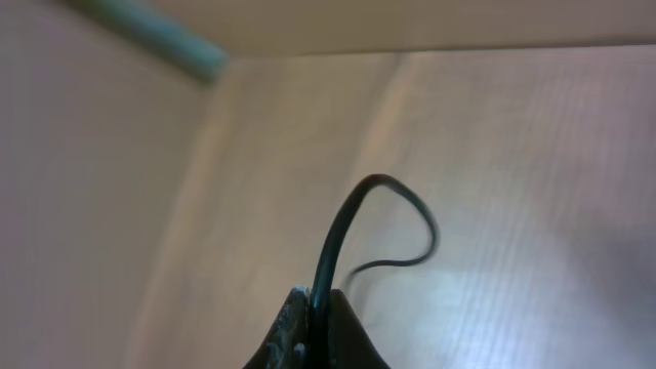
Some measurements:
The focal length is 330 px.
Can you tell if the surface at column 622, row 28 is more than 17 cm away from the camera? yes
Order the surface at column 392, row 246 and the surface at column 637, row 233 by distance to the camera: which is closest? surface at column 637, row 233
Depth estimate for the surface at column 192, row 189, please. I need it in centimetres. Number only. 60.3
